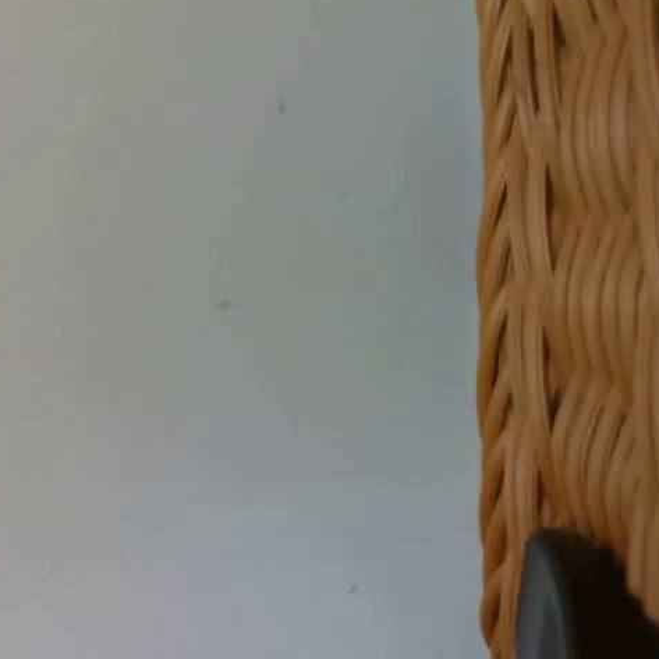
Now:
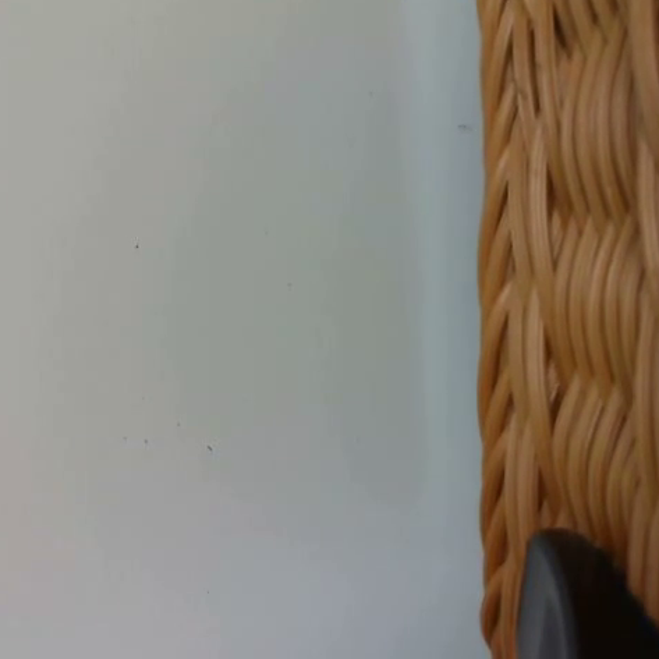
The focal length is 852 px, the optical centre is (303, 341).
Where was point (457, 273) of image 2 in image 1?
[216, 482]
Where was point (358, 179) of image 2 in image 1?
[81, 388]
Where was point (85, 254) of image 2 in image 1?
out of view
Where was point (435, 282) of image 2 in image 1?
[185, 495]
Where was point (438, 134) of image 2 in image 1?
[193, 323]
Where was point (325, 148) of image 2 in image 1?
[34, 358]
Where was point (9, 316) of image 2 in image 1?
out of view
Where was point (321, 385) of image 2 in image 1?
[21, 637]
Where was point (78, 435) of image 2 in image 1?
out of view
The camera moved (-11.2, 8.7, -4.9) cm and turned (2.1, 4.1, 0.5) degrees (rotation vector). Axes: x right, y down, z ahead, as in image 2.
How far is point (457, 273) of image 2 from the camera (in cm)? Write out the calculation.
In image 1: (216, 482)
Lens distortion: small
Without the rotation = (216, 482) rotated by (-2.1, -4.1, -0.5) degrees = (154, 517)
Parallax in x = 154 - 457 = -303 px
Pixels from centre = 154 - 303 = -149 px
Depth = (focal length * move right - pixels from centre * move ahead) / parallax = (852 * (-11.2) - (-149) * (-4.9)) / (-303) = (-9542.4 - 730.1) / (-303) = -10272.5 / (-303) = 33.9 cm
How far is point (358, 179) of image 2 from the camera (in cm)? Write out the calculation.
In image 1: (81, 388)
Lens distortion: small
Without the rotation = (81, 388) rotated by (-2.1, -4.1, -0.5) degrees = (14, 423)
Parallax in x = 14 - 358 = -344 px
Pixels from centre = 14 - 303 = -289 px
Depth = (focal length * move right - pixels from centre * move ahead) / parallax = (852 * (-11.2) - (-289) * (-4.9)) / (-344) = (-9542.4 - 1416.1) / (-344) = -10958.5 / (-344) = 31.9 cm
